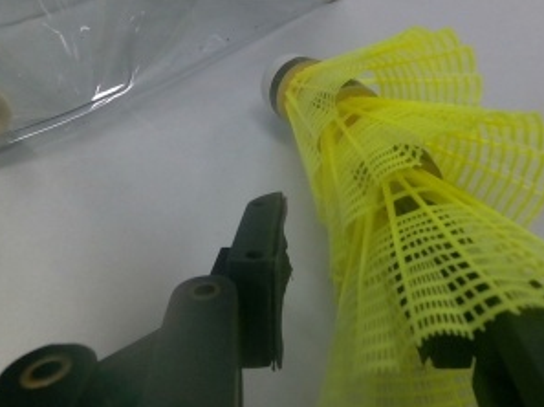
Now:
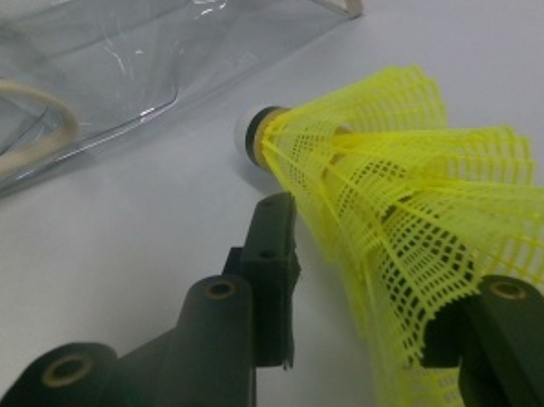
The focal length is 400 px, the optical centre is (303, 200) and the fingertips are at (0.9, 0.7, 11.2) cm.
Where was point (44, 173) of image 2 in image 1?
out of view
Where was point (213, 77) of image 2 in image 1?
[174, 61]
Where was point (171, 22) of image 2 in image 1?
out of view
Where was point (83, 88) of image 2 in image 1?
[18, 70]
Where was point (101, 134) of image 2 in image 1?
[41, 123]
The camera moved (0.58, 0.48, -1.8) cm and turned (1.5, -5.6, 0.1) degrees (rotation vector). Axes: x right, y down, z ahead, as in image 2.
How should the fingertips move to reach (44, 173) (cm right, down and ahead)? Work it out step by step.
Match in image 1: out of view, so can't triangulate
Depth by eye: about 18.9 cm
Right of the camera: about -12.4 cm
Down from the camera: about -1.3 cm
From the fingertips = (right, down, depth) - fingertips = (-12.4, -1.3, 18.9) - (0.9, 0.7, 11.2) = (-13.3, -2.0, 7.7) cm
Between the fingers? no
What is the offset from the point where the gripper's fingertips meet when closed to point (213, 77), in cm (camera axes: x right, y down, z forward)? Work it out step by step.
Match in image 1: (174, 61)
Lens distortion: small
Without the rotation = (174, 61) rotated by (-1.5, 5.6, -0.1) degrees = (217, 76)
Shift in x = 217 - 213 = 4 px, too small to triangulate
Depth by eye: about 22.4 cm
Right of the camera = (x - centre x) * depth / focal length = (213 - 303) * 22.4 / 400 = -5.0 cm
Down from the camera = (y - centre y) * depth / focal length = (77 - 200) * 22.4 / 400 = -6.9 cm
From the fingertips = (right, down, depth) - fingertips = (-5.0, -6.9, 22.4) - (0.9, 0.7, 11.2) = (-5.9, -7.6, 11.2) cm
Between the fingers? no
